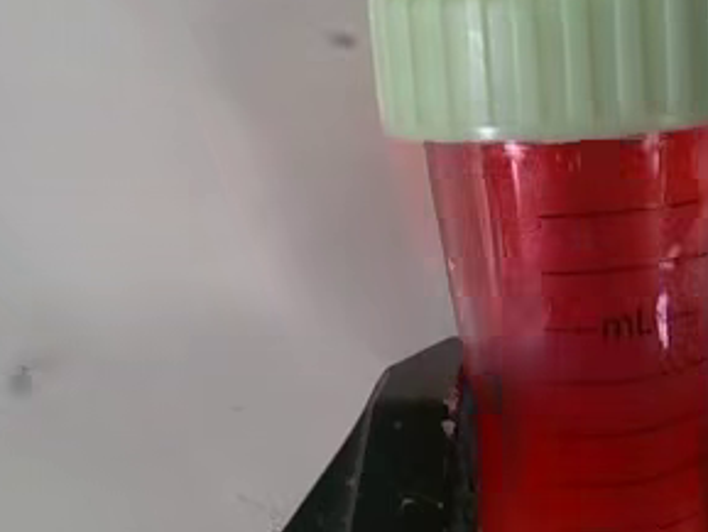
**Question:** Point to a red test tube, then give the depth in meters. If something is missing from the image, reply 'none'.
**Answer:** (x=606, y=319), 0.08 m

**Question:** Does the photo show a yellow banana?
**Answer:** No.

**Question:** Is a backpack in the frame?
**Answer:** No.

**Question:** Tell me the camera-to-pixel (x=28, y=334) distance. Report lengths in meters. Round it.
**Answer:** 0.11

